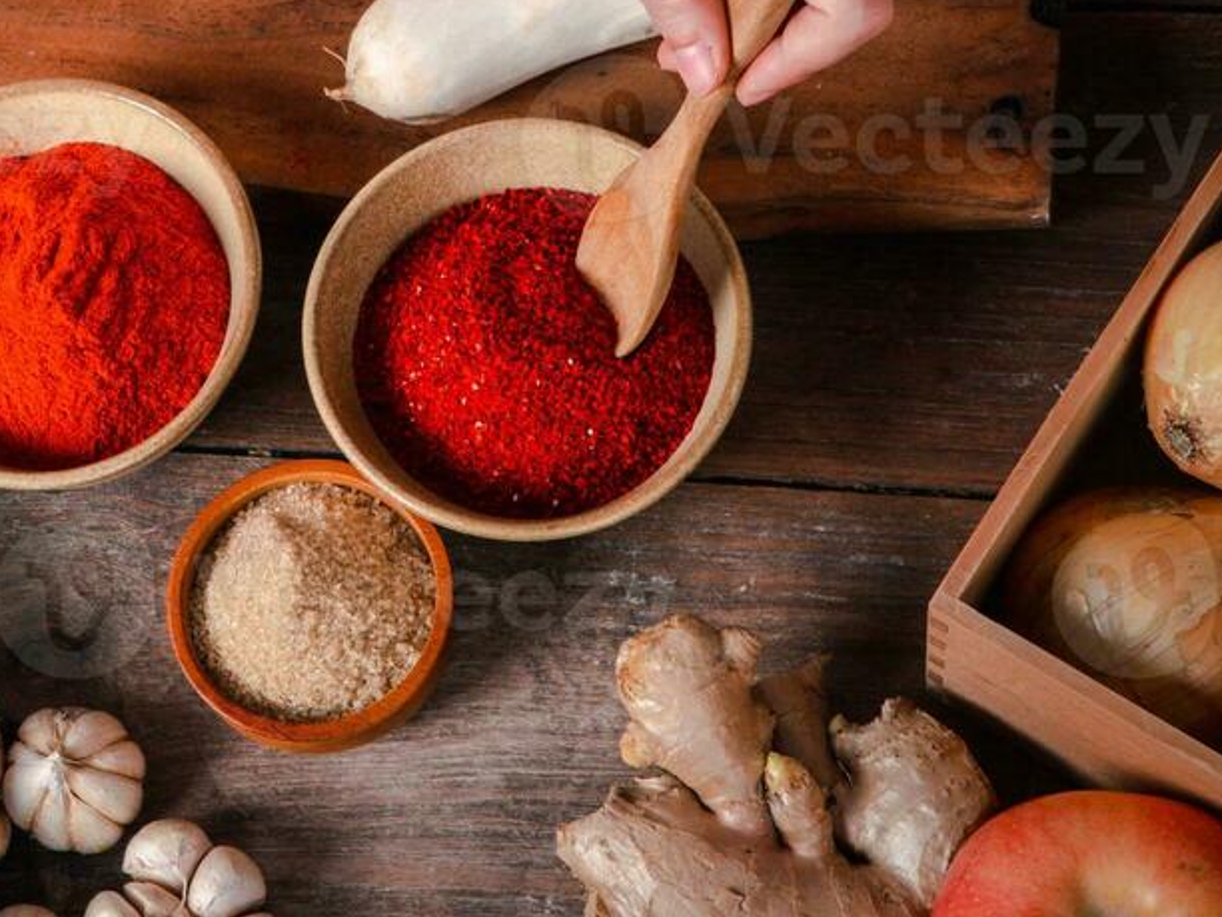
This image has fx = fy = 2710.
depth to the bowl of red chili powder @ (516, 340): 67.2 centimeters
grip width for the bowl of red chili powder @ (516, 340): 10.9 centimeters
